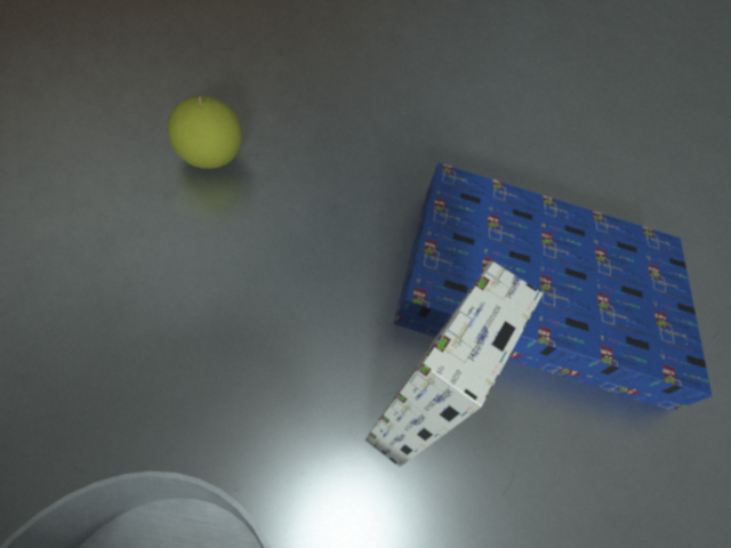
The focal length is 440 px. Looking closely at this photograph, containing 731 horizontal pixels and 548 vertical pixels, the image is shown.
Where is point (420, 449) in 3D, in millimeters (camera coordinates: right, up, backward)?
(40, -128, -321)

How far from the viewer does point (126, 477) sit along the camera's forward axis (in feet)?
0.862

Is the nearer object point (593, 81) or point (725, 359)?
point (725, 359)

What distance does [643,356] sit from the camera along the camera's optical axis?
1.388 ft

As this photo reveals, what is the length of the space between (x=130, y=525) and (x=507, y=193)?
478 millimetres

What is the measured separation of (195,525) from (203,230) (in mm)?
284

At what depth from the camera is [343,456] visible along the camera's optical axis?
379 mm

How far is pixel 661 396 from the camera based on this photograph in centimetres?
43.6

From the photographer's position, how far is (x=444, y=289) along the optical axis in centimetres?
42.6

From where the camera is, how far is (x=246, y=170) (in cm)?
53.6

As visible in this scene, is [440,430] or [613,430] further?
[613,430]

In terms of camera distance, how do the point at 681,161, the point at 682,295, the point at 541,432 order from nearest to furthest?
the point at 541,432 → the point at 682,295 → the point at 681,161

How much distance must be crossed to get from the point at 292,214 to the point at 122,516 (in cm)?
32.5

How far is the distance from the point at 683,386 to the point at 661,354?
0.107 ft

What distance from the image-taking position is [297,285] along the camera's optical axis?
1.514 feet

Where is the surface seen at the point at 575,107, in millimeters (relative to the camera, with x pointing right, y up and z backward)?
(347, 275, -730)

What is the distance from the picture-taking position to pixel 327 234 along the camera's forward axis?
50.4 centimetres
